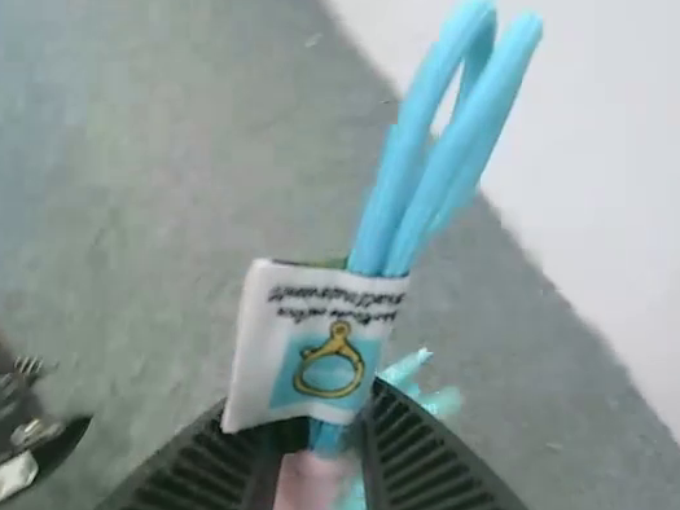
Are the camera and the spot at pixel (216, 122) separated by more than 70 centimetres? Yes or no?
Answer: No
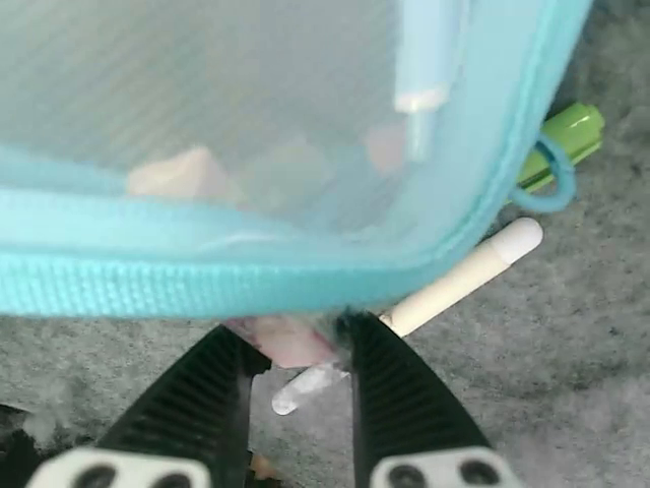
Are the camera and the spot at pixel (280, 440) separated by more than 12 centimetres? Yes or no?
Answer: Yes
